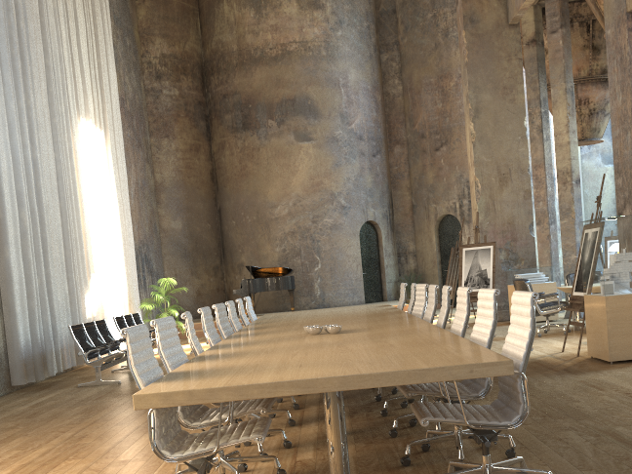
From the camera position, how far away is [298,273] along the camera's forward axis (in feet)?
76.0

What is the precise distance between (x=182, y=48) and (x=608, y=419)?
20538mm

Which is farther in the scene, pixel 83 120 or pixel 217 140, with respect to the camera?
pixel 217 140

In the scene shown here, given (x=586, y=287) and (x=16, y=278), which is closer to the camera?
(x=16, y=278)

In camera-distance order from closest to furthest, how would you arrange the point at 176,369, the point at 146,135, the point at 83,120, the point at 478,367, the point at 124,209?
the point at 478,367, the point at 176,369, the point at 83,120, the point at 124,209, the point at 146,135

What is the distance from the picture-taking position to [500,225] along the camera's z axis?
657 inches

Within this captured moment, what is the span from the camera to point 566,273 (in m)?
15.9

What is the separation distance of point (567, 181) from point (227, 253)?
37.3ft

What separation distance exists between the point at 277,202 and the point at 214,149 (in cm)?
291

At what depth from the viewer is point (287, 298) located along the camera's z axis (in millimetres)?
23223

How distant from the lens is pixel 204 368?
4.45 m

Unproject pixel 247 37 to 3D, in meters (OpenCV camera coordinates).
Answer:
(-1.79, -5.23, 23.71)

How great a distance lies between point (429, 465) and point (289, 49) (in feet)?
64.1

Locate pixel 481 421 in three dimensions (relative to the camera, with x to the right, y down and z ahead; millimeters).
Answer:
(773, 861, 3906)

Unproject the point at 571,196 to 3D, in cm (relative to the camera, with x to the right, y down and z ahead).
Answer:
(473, -75, 1582)

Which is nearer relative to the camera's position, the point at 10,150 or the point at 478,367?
the point at 478,367

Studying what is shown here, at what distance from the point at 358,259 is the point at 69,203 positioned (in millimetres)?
10256

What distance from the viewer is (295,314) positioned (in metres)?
10.3

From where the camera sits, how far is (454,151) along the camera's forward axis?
23.7m

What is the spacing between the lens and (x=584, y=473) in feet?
14.5

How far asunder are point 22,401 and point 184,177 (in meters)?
14.1

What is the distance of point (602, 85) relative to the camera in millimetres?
18521

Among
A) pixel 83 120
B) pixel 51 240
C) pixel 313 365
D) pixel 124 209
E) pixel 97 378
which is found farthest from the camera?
pixel 124 209
